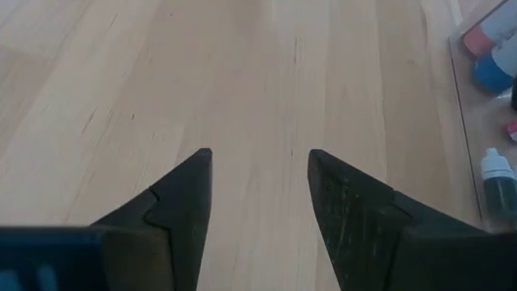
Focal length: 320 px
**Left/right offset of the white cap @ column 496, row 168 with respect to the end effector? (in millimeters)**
167 millimeters to the right

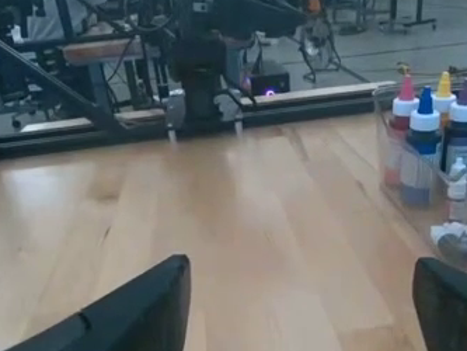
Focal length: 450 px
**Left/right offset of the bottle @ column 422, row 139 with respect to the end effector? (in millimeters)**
147 millimeters to the right

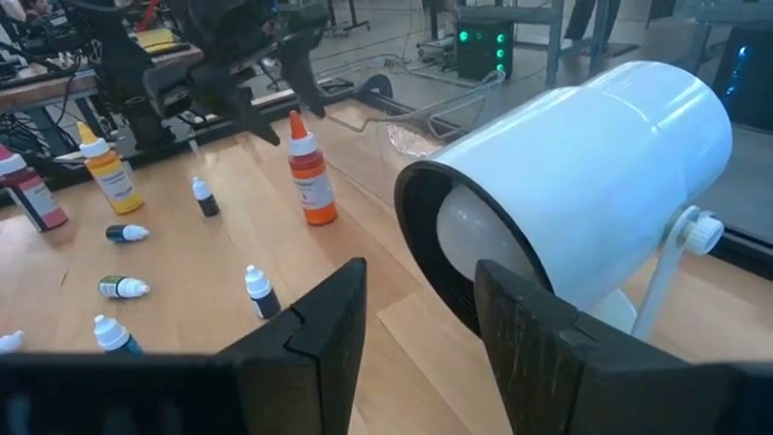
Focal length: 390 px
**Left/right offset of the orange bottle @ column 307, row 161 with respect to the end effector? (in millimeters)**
86 millimeters to the left

